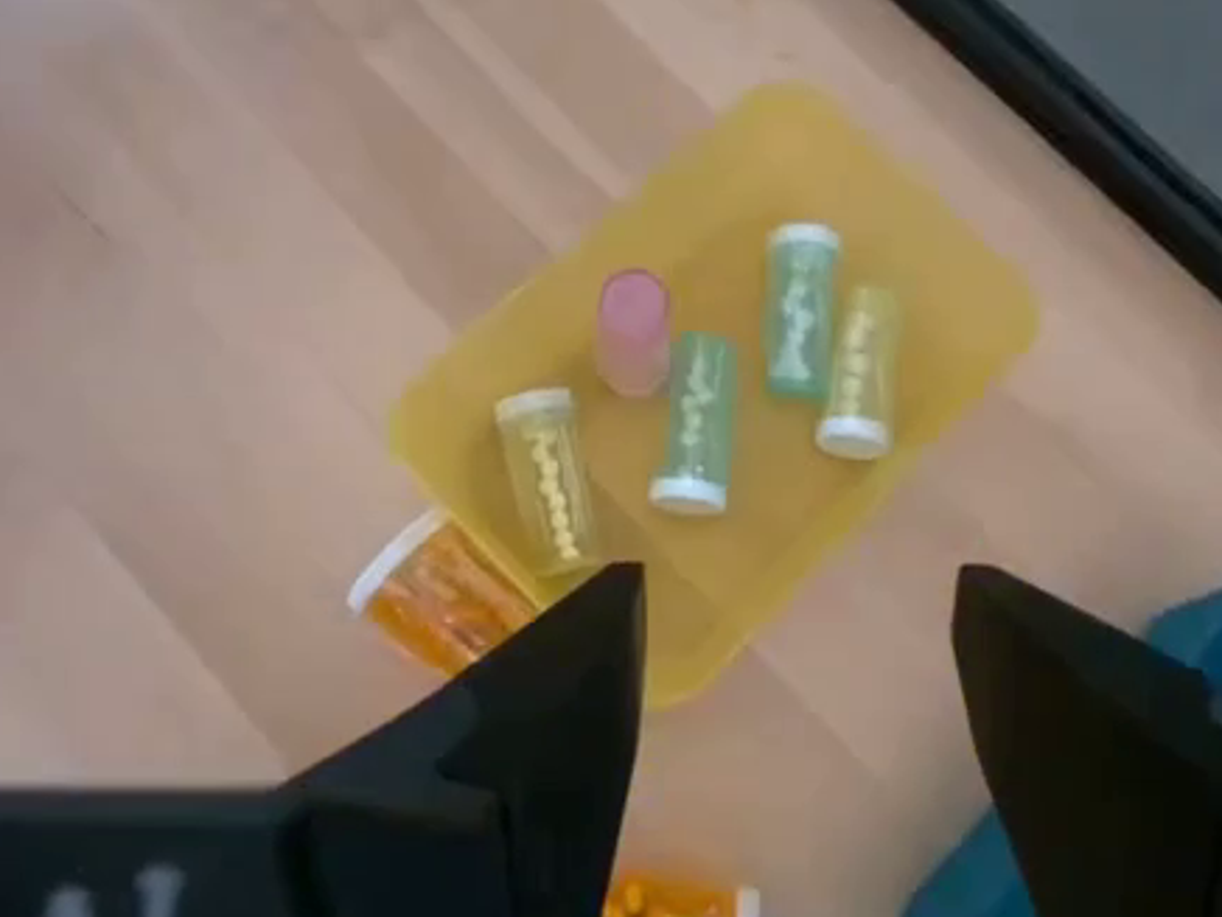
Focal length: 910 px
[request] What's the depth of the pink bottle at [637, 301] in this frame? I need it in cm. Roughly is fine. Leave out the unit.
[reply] 28
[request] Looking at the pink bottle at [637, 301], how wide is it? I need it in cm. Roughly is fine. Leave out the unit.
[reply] 2
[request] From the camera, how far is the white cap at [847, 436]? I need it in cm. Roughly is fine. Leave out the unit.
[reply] 33
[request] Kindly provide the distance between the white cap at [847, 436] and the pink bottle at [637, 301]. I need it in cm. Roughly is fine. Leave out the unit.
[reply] 9
